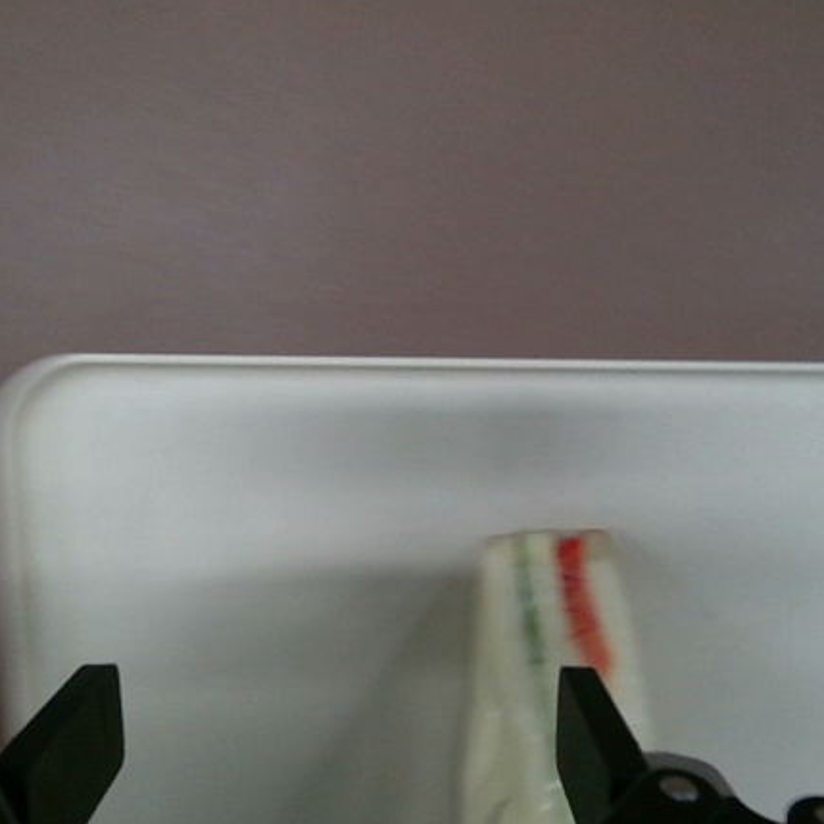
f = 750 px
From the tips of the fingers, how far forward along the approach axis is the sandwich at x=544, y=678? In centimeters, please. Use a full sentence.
For the fingertips to be even with the sandwich at x=544, y=678, the arm must advance 7.5 centimeters.
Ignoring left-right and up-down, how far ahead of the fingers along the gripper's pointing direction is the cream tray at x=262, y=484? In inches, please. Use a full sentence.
For the fingertips to be even with the cream tray at x=262, y=484, the arm must advance 4.9 inches.
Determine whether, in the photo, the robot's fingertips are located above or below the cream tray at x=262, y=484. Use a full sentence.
In the photo, the robot's fingertips are below the cream tray at x=262, y=484.
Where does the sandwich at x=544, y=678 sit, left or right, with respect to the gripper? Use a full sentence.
The sandwich at x=544, y=678 is positioned to the gripper's right.
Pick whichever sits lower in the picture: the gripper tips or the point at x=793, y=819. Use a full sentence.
In the picture, the point at x=793, y=819 appears lower than the gripper tips.
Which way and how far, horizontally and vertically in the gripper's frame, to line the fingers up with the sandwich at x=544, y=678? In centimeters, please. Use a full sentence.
To line the gripper up with the sandwich at x=544, y=678 in its own frame, it should move 6.0 centimeters right and 4.0 centimeters down.
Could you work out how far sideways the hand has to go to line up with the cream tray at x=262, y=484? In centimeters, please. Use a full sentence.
Seen from the wrist camera, the cream tray at x=262, y=484 is offset from the fingertips by 4.0 centimeters left.
